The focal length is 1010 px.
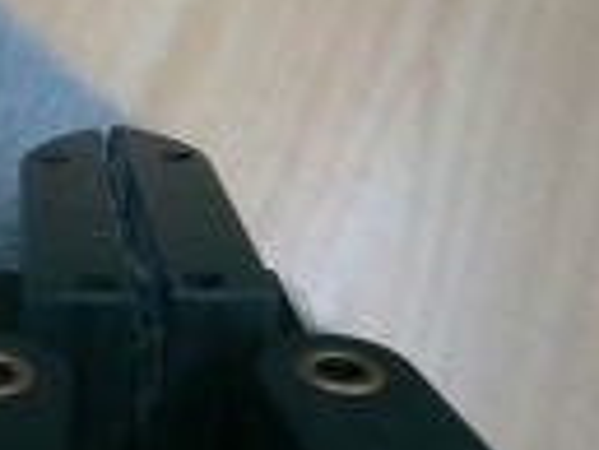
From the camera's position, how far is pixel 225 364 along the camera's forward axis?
0.282ft

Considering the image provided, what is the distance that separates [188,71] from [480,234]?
0.164 ft

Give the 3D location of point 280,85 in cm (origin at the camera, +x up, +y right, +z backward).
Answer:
(2.1, -0.4, -16.0)

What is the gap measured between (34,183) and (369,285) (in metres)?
0.06

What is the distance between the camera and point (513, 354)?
0.16 meters

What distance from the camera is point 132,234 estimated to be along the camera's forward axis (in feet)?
0.32

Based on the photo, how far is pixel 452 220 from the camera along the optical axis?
0.16 metres

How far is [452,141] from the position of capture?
0.17 m

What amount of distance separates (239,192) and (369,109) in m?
0.03

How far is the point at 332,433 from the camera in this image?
7.2cm

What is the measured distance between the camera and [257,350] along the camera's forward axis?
8.7 cm

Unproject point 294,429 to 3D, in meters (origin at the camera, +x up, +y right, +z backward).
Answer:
(-0.014, -0.001, -0.072)

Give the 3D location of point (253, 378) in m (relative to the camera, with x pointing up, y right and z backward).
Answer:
(-0.012, -0.004, -0.079)

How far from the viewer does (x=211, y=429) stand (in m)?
0.09

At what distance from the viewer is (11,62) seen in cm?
14.0
